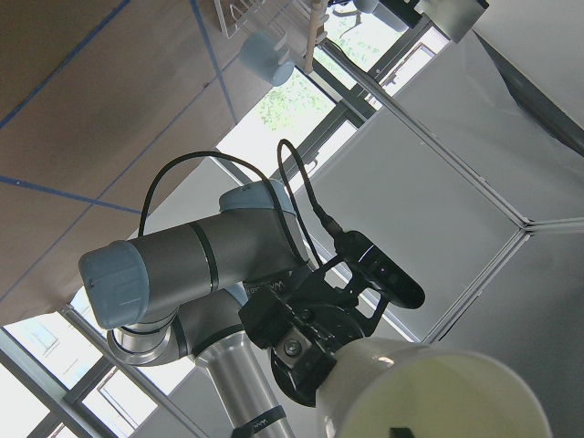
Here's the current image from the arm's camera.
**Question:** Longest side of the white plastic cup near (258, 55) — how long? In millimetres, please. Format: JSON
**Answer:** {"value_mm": 101}

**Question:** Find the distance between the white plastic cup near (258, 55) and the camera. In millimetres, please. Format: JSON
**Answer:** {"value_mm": 755}

